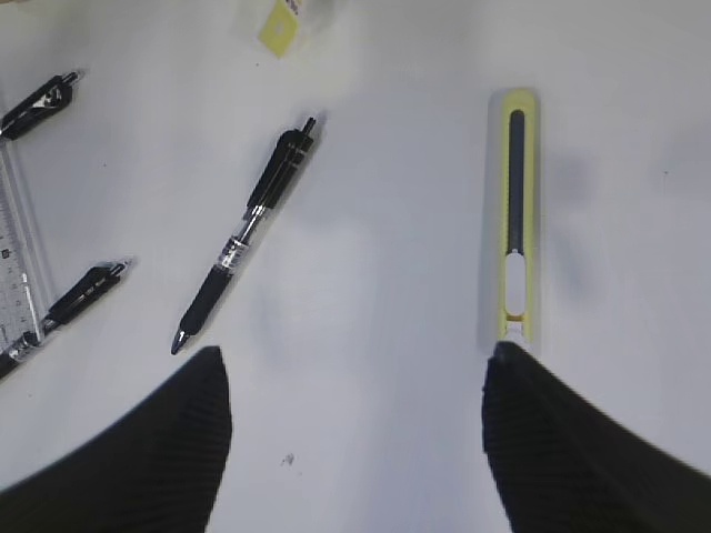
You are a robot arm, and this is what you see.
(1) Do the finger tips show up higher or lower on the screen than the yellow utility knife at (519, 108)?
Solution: The finger tips are lower in the frame.
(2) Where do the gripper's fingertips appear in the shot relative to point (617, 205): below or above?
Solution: In the shot, the gripper's fingertips are below point (617, 205).
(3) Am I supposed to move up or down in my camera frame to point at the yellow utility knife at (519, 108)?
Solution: Move up in the image.
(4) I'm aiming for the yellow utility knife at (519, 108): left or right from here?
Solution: It's right for the yellow utility knife at (519, 108).
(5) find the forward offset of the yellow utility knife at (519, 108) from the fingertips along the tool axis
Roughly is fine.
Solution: 153 mm forward.
